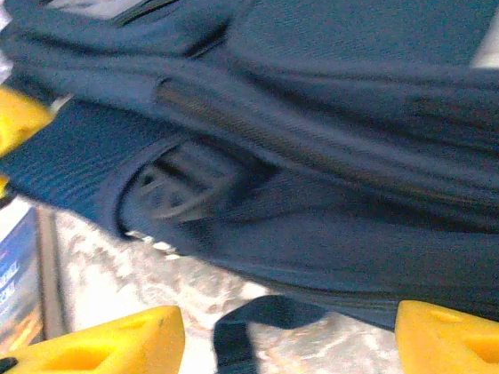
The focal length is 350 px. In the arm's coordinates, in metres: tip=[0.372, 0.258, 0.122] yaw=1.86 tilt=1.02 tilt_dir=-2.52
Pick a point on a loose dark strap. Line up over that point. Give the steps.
Loose dark strap: pixel (236, 348)
Spot straight below the gripper: (385, 340)
Error right in the image: about -0.090 m
Error up in the image: about -0.001 m
Image right, in the arm's axes = (cos(yaw), sin(yaw)) = (cos(1.86), sin(1.86)) = (-0.285, 0.958)
Image up, in the arm's axes = (-sin(yaw), cos(yaw)) = (-0.958, -0.285)
Move = error right * image right + error up * image up = -0.090 * (-0.285, 0.958) + (-0.001) * (-0.958, -0.285) = (0.027, -0.086) m
Target = tip + move = (0.372, 0.258) + (0.027, -0.086) = (0.399, 0.172) m
Distance to move = sqrt(0.027^2 + (-0.086)^2) = 0.090 m
Lined up to begin with (within 0.02 m)? 0.090 >= 0.02, so no
